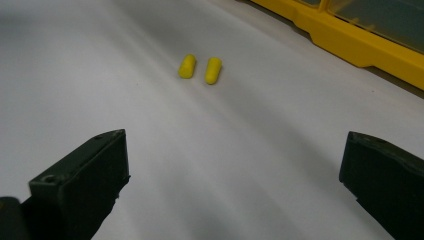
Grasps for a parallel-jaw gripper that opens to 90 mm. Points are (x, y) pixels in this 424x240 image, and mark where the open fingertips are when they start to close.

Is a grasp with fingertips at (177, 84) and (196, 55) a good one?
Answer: Yes

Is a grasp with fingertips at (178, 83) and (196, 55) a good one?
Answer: Yes

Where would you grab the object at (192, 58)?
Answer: [[173, 89], [202, 51]]

